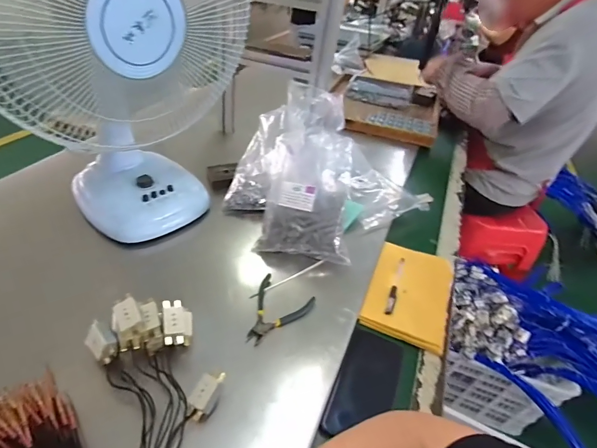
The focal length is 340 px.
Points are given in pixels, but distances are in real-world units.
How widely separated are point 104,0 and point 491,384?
138.4 cm

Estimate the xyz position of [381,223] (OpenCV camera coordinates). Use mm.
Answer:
(171, -1, 750)

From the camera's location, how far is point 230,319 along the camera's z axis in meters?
0.771

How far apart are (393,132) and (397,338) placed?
0.716 m

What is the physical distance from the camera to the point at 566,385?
1.147m

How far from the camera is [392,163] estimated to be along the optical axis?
3.389 feet

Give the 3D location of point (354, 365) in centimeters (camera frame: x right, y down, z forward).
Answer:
(7.7, 20.0, 49.7)

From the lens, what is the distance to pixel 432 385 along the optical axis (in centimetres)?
51.1

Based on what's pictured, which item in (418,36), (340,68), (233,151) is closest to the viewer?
(233,151)

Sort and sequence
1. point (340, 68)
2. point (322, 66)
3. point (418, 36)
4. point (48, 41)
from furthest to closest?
point (418, 36) → point (340, 68) → point (322, 66) → point (48, 41)

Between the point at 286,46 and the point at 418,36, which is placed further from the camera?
the point at 418,36

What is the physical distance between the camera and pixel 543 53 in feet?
3.193

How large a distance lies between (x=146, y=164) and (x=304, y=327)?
47.0 cm

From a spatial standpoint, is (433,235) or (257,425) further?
(433,235)

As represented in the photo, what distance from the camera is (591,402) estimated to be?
1.250 m

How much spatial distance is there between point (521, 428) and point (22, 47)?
1711 mm

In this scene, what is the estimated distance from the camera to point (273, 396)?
44.2 centimetres

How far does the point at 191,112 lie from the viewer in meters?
0.629

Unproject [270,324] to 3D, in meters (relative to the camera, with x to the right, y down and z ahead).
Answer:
(-0.044, 0.151, 0.514)

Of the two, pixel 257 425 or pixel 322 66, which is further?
pixel 322 66

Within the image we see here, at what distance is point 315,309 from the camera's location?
1.814ft

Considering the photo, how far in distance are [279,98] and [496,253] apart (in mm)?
1060

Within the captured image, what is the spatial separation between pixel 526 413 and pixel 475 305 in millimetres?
466
